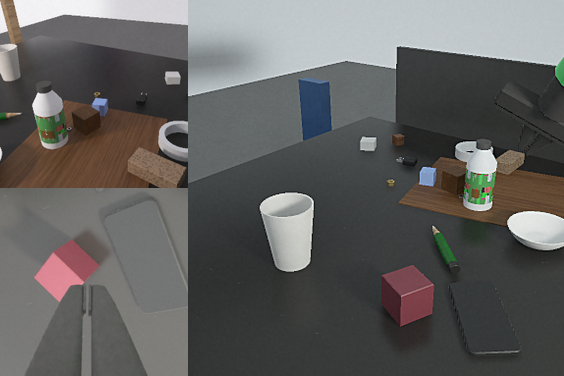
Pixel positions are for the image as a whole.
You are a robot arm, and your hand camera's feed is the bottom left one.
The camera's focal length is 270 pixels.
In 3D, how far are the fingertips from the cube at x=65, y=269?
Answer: Close to 0.229 meters.
